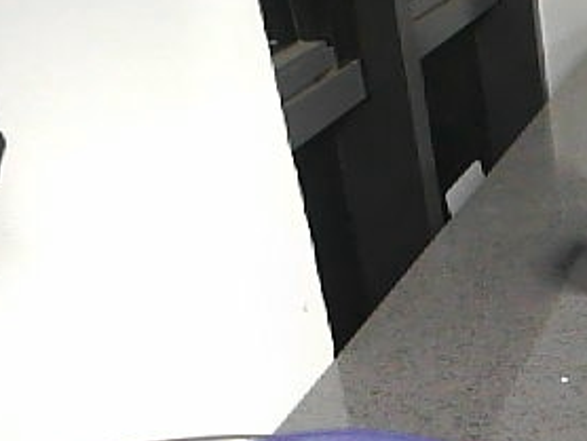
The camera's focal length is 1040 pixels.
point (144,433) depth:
705 mm
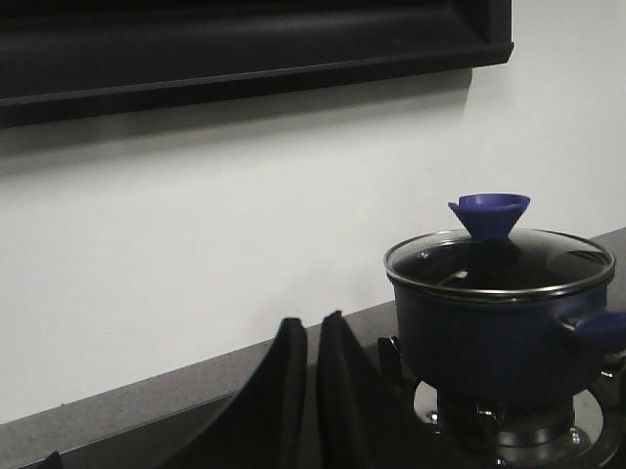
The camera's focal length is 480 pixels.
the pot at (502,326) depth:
313 mm
